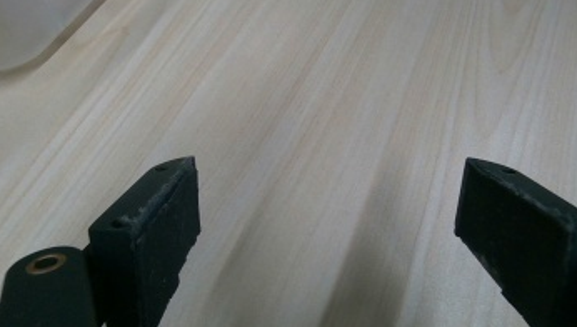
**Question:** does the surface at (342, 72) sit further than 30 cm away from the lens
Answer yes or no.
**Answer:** no

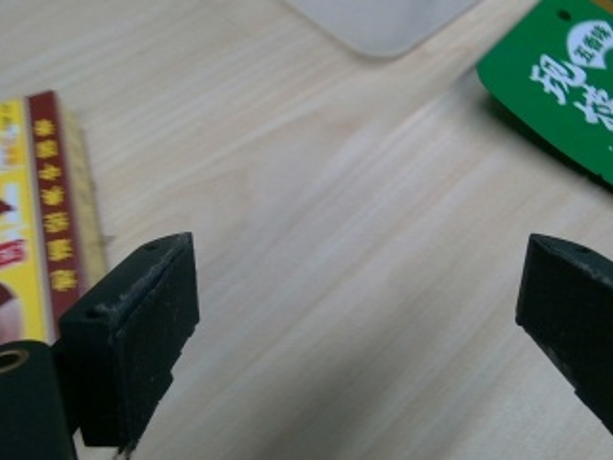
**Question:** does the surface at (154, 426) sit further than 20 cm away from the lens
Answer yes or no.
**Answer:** no

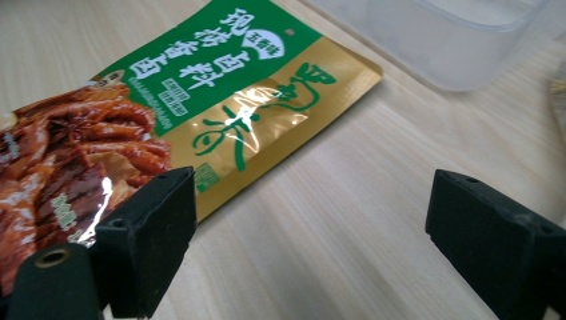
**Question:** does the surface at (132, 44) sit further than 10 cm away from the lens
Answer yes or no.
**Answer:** yes

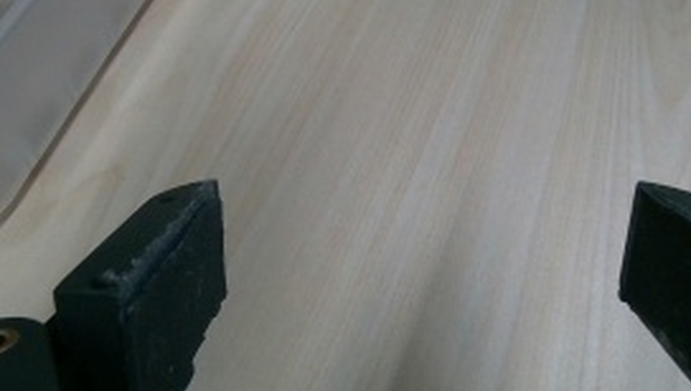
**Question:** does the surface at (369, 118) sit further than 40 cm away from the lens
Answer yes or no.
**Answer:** no

